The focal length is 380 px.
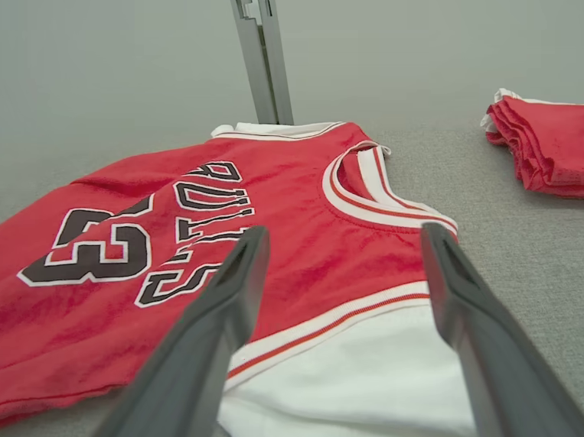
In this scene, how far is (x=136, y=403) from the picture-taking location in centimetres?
6.4

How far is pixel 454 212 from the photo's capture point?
0.282 metres

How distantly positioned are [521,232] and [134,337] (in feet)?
0.835

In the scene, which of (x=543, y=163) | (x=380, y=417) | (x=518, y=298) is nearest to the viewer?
(x=380, y=417)

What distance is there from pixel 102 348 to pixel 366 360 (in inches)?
5.42

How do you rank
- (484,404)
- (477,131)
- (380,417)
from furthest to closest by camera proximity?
1. (477,131)
2. (380,417)
3. (484,404)

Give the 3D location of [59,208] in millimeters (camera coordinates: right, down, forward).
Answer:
(-189, -8, 325)

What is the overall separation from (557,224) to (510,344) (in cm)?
23.8

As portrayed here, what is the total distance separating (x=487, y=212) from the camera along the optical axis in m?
0.276

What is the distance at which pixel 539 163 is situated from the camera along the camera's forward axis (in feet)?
0.863

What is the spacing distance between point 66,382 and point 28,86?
856 millimetres

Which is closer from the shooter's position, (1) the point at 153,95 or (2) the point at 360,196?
(2) the point at 360,196

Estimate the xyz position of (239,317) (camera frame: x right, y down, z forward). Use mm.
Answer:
(-12, 22, 86)

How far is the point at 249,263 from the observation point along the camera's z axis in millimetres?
96

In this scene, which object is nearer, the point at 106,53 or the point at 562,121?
the point at 562,121

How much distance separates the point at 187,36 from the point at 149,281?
2.034 feet

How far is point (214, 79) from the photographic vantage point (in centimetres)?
77.6

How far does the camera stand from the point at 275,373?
19.5cm

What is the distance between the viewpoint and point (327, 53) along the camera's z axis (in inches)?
28.19

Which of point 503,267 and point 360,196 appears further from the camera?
point 360,196

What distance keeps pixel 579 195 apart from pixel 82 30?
862 mm

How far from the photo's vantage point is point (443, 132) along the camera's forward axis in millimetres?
407

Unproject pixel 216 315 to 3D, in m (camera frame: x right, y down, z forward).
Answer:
(-0.015, 0.020, 0.082)
